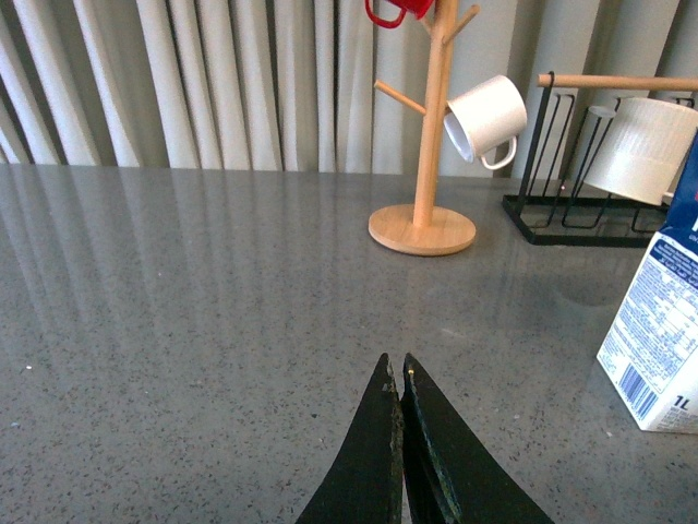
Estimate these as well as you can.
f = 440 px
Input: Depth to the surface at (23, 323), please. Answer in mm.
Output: ~354 mm
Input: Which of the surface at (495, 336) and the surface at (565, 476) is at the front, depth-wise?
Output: the surface at (565, 476)
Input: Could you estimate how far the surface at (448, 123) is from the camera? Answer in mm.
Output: ~485 mm
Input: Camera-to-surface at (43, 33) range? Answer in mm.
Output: ~638 mm
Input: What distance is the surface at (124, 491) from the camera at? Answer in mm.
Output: ~228 mm
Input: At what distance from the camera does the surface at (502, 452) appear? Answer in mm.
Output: ~256 mm
